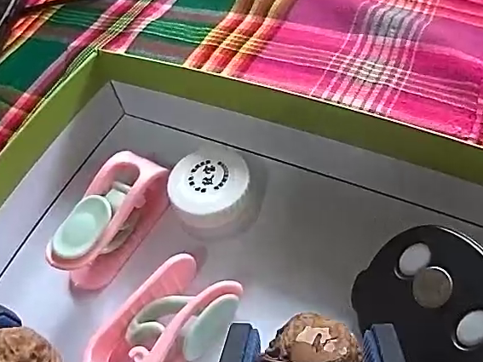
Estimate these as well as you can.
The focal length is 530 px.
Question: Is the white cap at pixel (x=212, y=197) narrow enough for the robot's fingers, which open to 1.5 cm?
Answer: No.

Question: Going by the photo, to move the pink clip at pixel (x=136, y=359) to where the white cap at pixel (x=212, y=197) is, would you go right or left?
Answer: Right.

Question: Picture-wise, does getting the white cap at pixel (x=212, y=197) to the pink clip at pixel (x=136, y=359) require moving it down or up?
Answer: Down.

